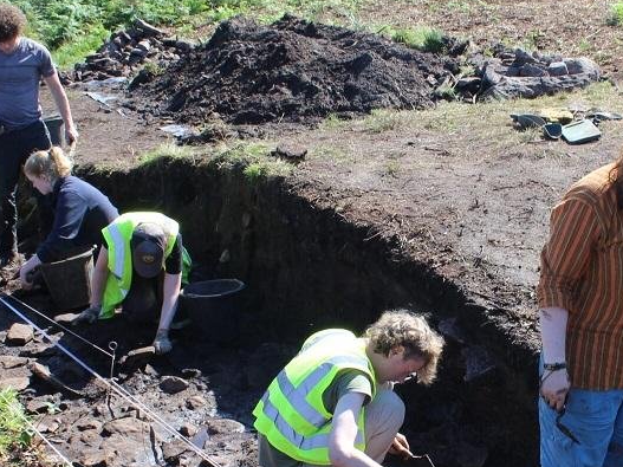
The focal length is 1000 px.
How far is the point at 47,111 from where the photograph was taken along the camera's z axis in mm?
11765

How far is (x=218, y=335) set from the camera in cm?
759

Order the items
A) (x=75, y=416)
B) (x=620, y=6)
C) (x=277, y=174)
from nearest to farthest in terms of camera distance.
(x=75, y=416) → (x=277, y=174) → (x=620, y=6)

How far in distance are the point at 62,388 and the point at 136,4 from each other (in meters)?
10.5

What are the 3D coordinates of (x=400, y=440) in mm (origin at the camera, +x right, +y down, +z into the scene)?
(467, 1089, 5202)

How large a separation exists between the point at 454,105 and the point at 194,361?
168 inches

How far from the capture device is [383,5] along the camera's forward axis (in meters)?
16.8

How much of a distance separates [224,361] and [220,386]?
0.34m

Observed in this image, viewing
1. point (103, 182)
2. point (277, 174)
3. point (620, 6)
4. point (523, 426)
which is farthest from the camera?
point (620, 6)

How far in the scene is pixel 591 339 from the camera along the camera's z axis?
12.0 ft

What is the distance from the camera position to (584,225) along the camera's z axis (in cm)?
344

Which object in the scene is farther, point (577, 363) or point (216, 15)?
point (216, 15)

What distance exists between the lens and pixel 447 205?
7122 millimetres

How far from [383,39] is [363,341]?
813cm

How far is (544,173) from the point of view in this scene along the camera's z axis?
7636mm

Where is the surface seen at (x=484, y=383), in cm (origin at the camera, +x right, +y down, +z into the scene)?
(101, 88, 578)

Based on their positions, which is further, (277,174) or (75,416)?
(277,174)

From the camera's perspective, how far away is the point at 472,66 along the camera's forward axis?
11750mm

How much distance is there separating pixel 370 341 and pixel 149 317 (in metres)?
3.41

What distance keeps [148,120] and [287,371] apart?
6909 millimetres

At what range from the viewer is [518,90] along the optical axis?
1058cm

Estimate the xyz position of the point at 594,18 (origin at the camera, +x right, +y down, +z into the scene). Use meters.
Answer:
(4.32, -3.29, 15.24)

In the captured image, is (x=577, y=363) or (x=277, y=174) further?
(x=277, y=174)
